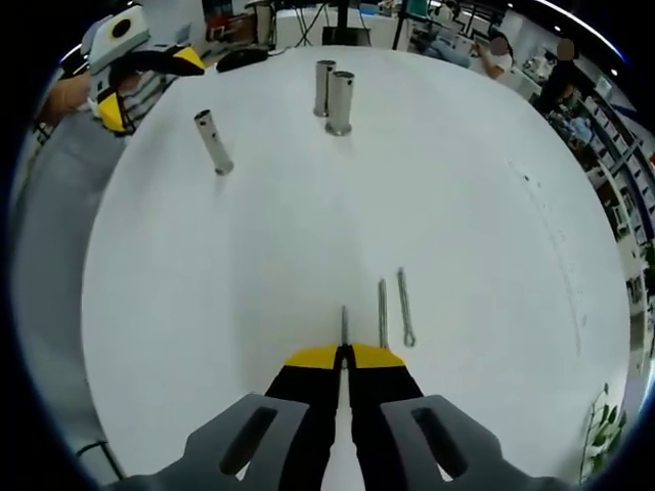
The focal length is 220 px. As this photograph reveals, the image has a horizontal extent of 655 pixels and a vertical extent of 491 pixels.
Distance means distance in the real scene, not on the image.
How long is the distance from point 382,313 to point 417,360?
0.04 meters

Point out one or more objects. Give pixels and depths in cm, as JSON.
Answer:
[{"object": "cotter pin", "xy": [345, 325], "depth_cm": 12.7}]

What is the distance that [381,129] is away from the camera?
0.666ft

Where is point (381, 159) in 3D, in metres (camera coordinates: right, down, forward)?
(0.040, -0.083, 0.184)

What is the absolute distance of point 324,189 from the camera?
16.5 centimetres

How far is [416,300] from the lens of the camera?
13.6 centimetres

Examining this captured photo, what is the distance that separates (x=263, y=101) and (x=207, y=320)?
0.839 feet

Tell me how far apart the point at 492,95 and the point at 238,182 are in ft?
2.04

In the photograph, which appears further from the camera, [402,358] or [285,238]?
[285,238]

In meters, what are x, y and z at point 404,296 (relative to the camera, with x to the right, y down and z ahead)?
(0.044, 0.030, 0.137)

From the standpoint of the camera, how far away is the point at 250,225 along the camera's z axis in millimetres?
149

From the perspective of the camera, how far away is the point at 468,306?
0.14 meters

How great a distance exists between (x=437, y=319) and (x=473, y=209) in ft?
0.36

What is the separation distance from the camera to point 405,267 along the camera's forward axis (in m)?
0.14

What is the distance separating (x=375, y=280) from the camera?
0.458 feet

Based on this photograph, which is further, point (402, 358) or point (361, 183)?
point (361, 183)

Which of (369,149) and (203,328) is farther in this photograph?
(369,149)

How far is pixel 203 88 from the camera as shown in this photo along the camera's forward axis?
0.25 meters
